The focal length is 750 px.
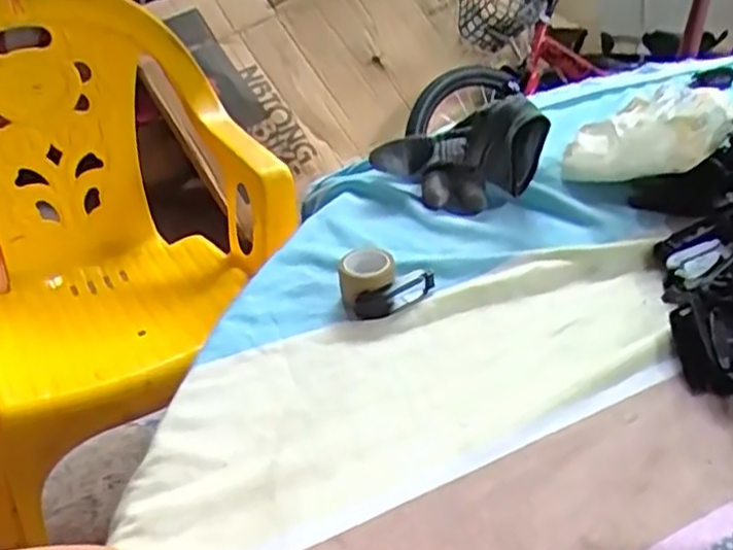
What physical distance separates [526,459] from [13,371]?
109.2 cm

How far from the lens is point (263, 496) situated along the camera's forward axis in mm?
355

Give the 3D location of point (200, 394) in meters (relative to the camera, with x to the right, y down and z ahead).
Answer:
(-0.093, 0.067, 0.417)

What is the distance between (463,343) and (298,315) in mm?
106

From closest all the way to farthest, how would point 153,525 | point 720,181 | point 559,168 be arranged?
point 153,525 → point 720,181 → point 559,168

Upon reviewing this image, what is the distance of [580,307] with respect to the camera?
1.506 feet

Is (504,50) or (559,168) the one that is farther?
(504,50)

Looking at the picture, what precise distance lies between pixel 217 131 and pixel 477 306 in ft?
2.933

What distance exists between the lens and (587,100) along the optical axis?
0.723m

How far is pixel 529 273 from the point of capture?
0.483 meters

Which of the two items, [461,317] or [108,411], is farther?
[108,411]

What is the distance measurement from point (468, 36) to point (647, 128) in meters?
1.793

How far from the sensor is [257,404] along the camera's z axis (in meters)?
0.407

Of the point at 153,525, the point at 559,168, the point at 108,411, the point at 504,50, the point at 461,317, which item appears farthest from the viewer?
the point at 504,50

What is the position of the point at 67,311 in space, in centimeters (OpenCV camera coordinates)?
(-52.3, 6.4, 130.6)

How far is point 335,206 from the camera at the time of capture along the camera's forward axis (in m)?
0.585

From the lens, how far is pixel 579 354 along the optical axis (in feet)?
1.383

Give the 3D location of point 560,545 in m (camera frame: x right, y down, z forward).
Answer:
(0.082, 0.115, 0.317)

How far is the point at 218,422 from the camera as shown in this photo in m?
0.401

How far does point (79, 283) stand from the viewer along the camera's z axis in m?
1.344

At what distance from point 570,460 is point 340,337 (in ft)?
0.514

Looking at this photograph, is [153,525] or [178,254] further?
[178,254]

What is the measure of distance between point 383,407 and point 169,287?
0.979 metres
